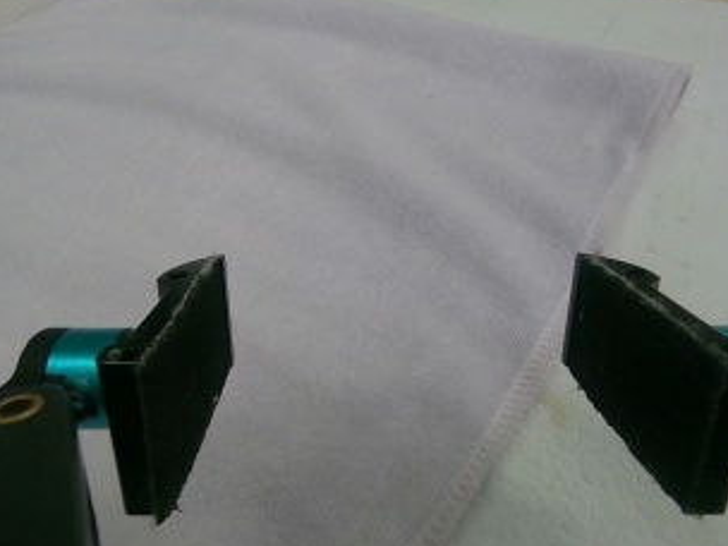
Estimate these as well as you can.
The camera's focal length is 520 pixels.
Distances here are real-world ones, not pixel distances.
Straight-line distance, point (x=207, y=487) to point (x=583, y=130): 20.2 centimetres.
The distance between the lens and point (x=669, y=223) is 18.8 centimetres.
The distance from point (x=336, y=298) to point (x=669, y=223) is 12.2 centimetres.
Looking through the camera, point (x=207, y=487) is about 12.8 centimetres away.
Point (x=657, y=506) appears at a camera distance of 12.4 centimetres.
